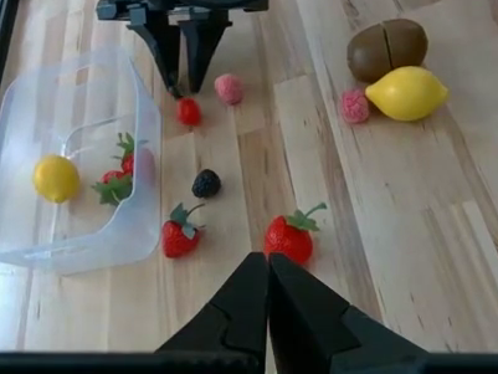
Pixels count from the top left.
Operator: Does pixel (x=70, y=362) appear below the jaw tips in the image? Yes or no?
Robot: Yes.
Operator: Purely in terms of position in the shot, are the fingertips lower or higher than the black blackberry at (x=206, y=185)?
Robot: Lower.
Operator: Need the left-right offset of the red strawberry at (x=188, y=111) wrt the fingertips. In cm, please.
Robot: 6 left
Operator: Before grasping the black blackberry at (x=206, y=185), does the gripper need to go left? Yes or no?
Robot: Yes.
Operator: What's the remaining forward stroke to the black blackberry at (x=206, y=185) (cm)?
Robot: 24
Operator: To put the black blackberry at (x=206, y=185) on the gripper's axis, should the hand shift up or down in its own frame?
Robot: down
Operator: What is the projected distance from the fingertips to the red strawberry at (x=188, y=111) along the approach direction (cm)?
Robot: 31
